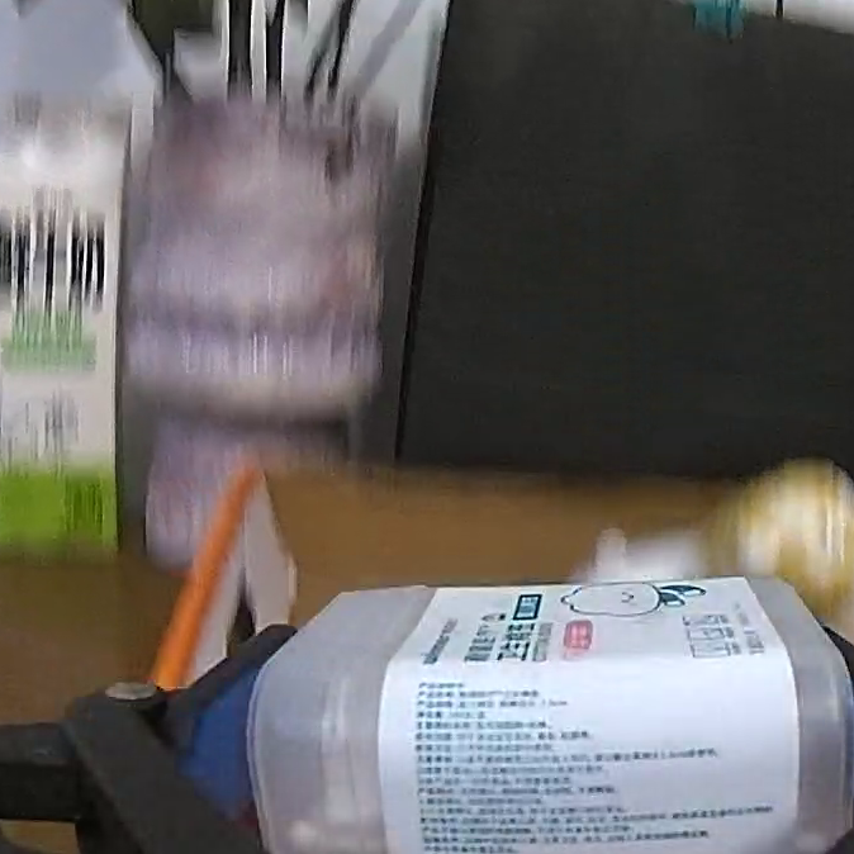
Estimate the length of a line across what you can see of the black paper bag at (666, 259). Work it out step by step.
Physical size ≈ 24.1 cm
Opposite edges: (639, 474), (698, 8)
Apparent size = √((698 − 639)² + (474 − 8)²) = 470 px
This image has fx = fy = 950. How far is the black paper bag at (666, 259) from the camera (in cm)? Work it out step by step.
Depth = focal length × physical size ÷ apparent size = 950 × 24.1 ÷ 470 = 48.7 cm
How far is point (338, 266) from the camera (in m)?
0.436
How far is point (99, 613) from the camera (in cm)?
41.0
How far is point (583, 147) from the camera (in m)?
0.447
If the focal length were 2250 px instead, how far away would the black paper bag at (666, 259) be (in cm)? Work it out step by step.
Depth = focal length × physical size ÷ apparent size = 2250 × 24.1 ÷ 470 = 115.4 cm
